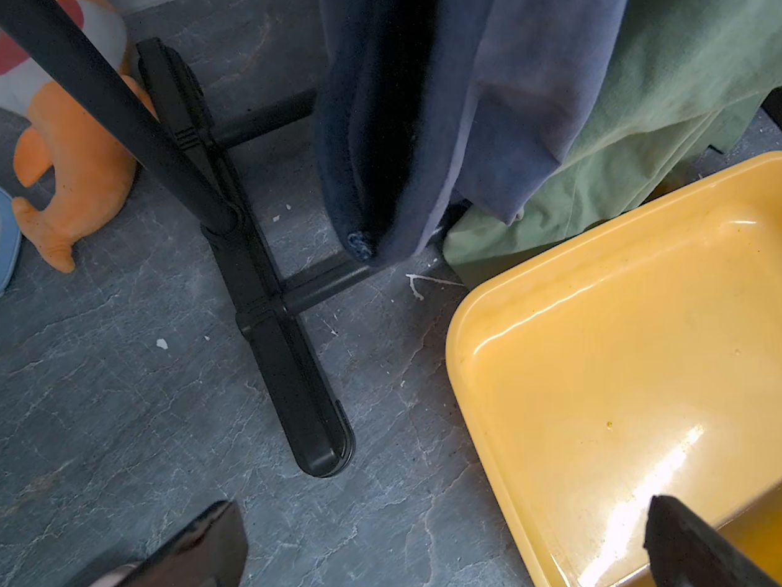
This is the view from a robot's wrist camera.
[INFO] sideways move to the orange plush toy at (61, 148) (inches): left by 12
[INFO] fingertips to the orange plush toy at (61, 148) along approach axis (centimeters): 27
